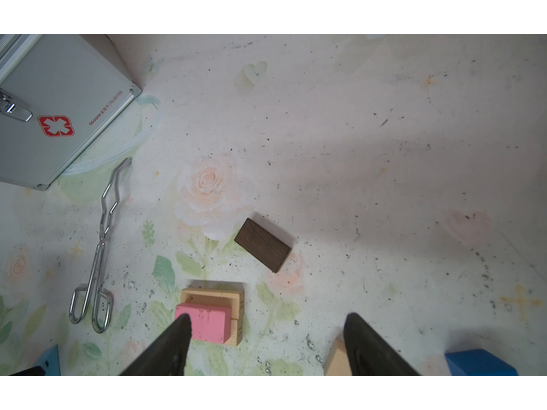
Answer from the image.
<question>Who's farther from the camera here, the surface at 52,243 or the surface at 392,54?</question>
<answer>The farther one is the surface at 52,243.</answer>
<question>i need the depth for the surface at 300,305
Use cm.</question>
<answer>Maybe 20.3 cm.</answer>
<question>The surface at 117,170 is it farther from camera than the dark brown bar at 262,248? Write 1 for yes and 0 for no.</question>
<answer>1</answer>
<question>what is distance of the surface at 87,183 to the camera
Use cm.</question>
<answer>Estimated at 32.1 cm.</answer>
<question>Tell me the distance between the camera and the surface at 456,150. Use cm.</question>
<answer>Roughly 18.9 cm from the viewpoint.</answer>
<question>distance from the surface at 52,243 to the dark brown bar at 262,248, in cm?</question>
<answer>Looks like 37.1 cm.</answer>
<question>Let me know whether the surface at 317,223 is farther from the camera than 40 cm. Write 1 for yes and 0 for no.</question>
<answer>0</answer>
